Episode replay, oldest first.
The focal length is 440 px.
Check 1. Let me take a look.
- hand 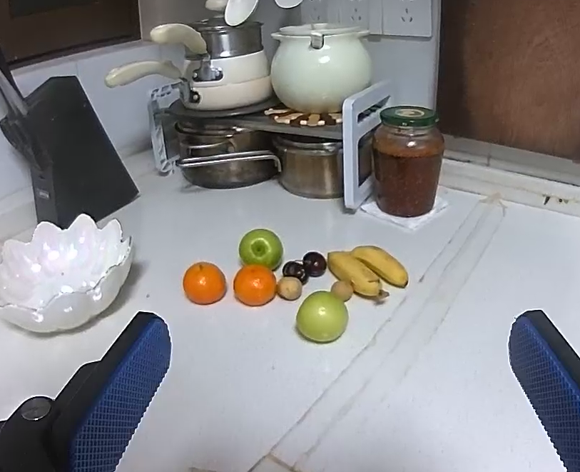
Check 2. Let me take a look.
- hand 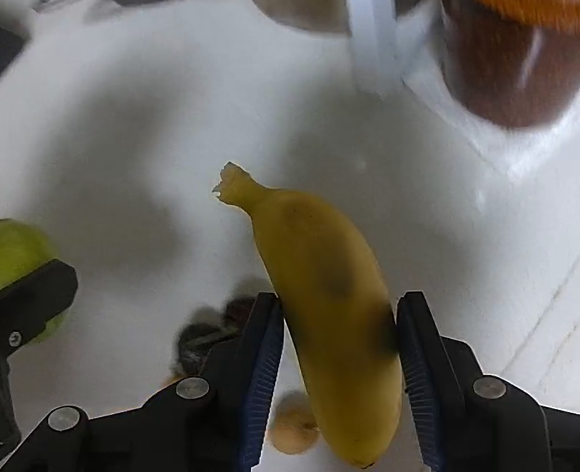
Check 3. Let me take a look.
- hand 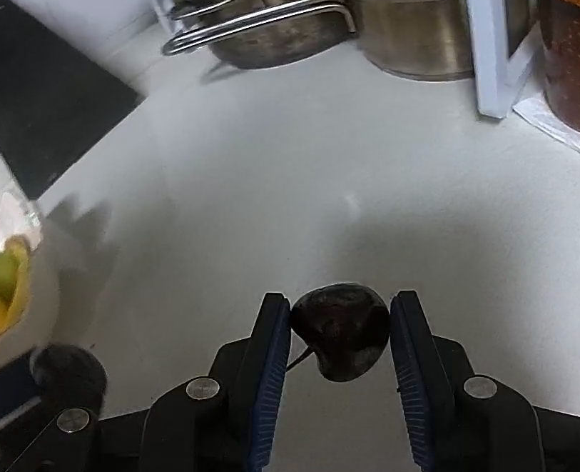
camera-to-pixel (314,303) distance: 120 millimetres
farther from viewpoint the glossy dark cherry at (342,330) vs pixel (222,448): the glossy dark cherry at (342,330)
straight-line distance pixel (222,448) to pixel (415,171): 230 millimetres
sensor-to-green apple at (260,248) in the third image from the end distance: 500 millimetres
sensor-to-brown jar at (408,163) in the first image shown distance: 560 millimetres
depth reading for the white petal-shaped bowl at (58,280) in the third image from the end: 510 millimetres
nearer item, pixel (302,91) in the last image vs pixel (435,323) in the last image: pixel (435,323) in the last image
